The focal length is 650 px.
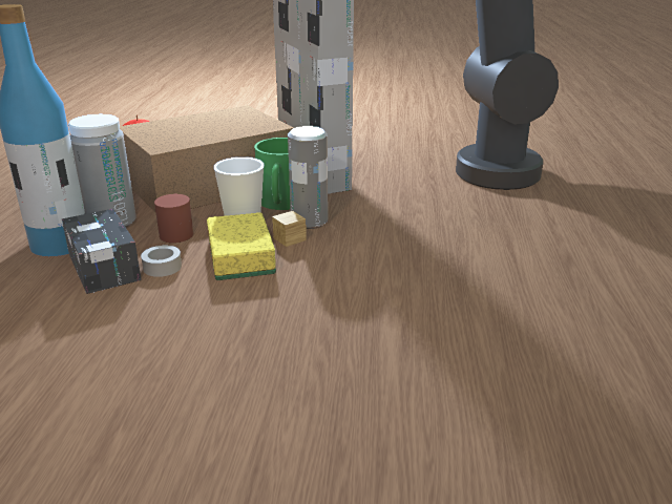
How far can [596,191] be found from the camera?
103.7cm

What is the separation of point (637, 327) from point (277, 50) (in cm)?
70.6

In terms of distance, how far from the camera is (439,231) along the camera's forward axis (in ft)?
2.99

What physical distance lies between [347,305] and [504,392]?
0.686ft

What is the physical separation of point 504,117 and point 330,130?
0.27m

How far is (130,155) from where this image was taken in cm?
100.0

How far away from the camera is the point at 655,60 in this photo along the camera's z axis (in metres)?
1.92

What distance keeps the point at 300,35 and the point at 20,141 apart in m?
0.42

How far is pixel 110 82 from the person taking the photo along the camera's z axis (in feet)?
5.54

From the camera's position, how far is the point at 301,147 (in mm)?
859

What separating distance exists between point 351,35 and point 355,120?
17.96 inches

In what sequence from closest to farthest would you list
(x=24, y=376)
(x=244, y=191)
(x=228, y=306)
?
(x=24, y=376) → (x=228, y=306) → (x=244, y=191)

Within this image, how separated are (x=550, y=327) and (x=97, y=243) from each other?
522 mm

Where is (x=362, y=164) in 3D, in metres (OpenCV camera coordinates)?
(0.047, -0.154, 1.149)

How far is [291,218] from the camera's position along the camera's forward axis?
872mm

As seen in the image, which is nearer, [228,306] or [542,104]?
[228,306]

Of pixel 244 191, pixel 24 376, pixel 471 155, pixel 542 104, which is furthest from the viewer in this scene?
pixel 471 155

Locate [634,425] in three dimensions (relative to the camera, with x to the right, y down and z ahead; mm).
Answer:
(260, 151, 570)

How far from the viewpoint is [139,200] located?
1011 mm

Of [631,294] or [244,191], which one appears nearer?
[631,294]

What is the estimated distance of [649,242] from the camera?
0.88 meters

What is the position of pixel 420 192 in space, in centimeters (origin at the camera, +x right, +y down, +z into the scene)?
(13.4, -9.4, 103.5)

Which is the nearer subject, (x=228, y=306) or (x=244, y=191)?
(x=228, y=306)
